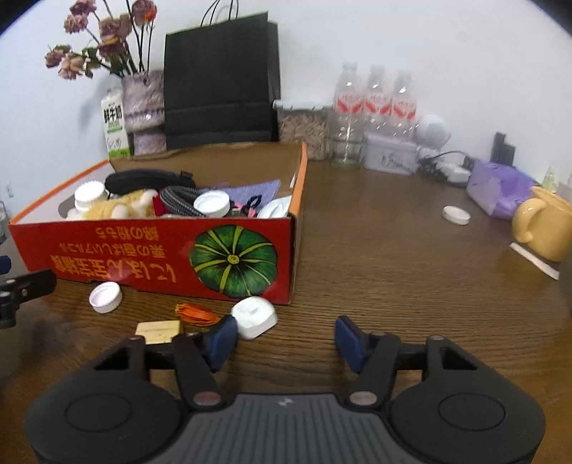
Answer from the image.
proximity winner the red cardboard box at (143, 250) vs the white lid at (455, 215): The red cardboard box
depth to the white bottle cap at (105, 296): 0.183m
direct distance the beige block at (158, 330)–the purple pack at (497, 189): 0.474m
Euclidean the orange wrapper at (196, 314)–the white lid at (455, 215): 0.342m
